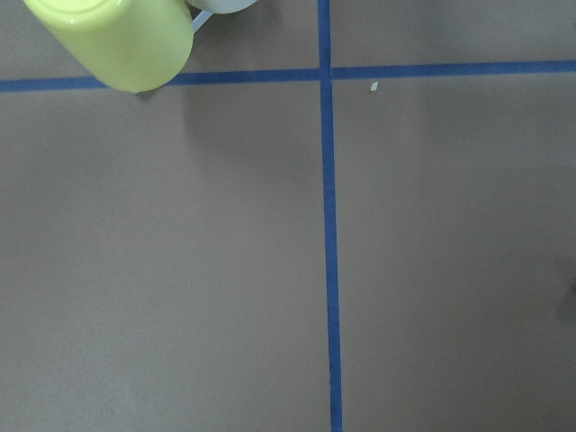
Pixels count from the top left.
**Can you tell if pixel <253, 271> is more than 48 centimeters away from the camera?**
No

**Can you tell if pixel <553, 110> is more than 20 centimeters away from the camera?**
Yes

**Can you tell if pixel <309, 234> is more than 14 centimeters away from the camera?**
Yes

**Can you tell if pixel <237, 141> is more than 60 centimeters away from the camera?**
No

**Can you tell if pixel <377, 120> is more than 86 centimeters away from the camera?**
No

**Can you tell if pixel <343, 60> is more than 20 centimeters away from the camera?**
Yes

